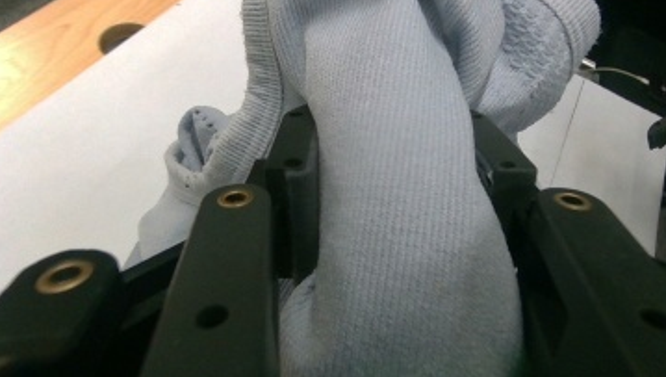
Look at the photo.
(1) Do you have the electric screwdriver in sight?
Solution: No
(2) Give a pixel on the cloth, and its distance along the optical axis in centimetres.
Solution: (x=407, y=186), 8.0 centimetres
